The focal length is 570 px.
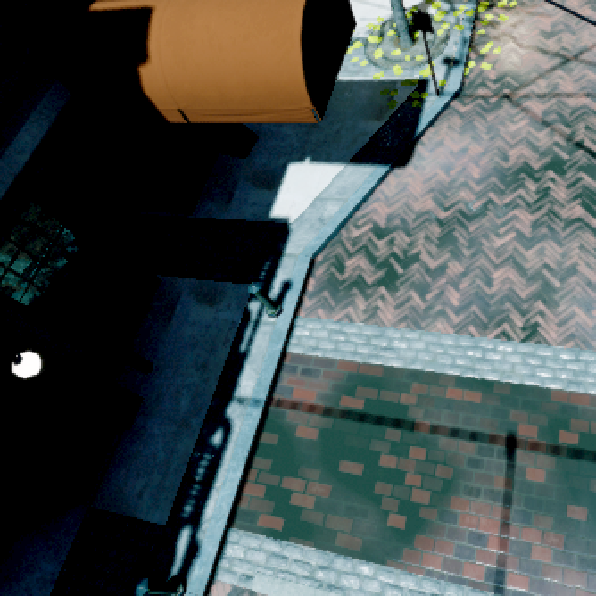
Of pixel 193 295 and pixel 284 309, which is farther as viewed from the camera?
pixel 193 295

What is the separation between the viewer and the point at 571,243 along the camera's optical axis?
27.6 feet

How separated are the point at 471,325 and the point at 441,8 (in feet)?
24.8

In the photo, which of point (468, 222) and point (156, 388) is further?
point (156, 388)

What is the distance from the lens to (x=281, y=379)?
9308mm

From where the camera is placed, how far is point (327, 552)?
7978 millimetres

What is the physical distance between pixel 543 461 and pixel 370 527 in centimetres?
241

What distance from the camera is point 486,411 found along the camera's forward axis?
7.90 metres

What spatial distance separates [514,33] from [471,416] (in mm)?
7944

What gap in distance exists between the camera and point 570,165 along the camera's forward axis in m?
8.99

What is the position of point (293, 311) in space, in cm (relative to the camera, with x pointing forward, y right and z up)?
(960, -2, -17)

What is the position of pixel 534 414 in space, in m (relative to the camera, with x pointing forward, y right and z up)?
(7.63, 3.22, -1.57)

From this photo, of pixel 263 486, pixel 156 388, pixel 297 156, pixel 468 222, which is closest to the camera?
pixel 263 486

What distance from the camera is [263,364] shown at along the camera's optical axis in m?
9.37

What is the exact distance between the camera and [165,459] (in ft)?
30.5

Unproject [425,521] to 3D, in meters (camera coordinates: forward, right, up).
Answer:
(7.64, 1.69, -2.82)

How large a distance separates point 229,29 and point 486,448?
20.8 ft

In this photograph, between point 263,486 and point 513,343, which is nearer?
point 513,343

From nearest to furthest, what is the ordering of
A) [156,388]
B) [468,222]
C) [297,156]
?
[468,222] → [156,388] → [297,156]

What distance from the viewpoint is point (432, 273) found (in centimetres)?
910

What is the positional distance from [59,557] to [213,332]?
3.61 metres

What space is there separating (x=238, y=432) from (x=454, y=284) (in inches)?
155

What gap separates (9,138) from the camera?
7860mm
